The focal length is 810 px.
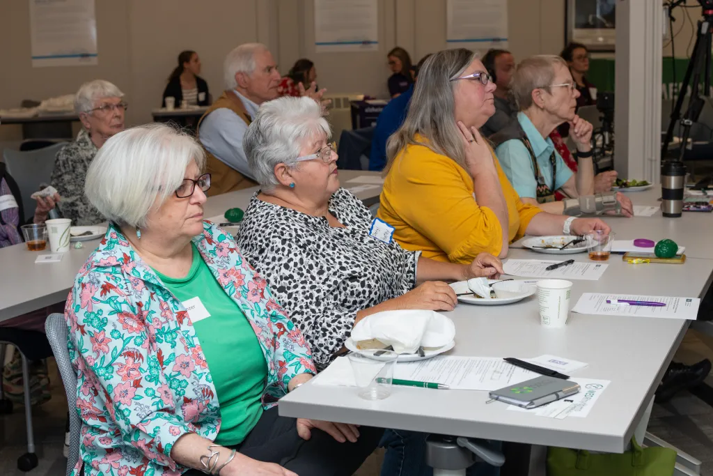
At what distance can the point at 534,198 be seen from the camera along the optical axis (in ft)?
11.1

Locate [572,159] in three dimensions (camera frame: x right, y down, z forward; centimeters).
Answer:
(112, -40, 415)

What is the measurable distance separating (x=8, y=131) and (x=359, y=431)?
29.5 feet

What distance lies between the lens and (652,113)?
4586 millimetres

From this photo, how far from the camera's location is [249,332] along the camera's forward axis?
74.9 inches

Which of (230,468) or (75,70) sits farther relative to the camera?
(75,70)

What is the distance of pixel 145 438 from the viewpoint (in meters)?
1.59

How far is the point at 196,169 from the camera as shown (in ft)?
6.03

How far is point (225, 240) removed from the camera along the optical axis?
203 centimetres

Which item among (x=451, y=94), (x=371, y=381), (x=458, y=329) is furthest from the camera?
(x=451, y=94)

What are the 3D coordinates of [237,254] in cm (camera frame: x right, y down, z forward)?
(-30, 4, 201)

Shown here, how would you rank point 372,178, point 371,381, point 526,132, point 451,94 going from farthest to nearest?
point 372,178 > point 526,132 > point 451,94 > point 371,381

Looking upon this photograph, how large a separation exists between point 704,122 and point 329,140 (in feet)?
20.3

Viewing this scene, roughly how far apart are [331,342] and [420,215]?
30.6 inches

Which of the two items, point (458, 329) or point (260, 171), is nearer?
point (458, 329)

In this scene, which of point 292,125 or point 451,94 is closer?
point 292,125

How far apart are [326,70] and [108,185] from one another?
865 cm

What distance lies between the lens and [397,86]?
9531mm

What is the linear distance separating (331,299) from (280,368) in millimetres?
264

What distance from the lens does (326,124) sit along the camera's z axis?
7.61 feet

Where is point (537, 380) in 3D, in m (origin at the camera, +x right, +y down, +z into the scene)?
(0.33, 0.26, 1.49)

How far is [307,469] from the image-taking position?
5.72ft

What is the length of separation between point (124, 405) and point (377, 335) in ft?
1.71
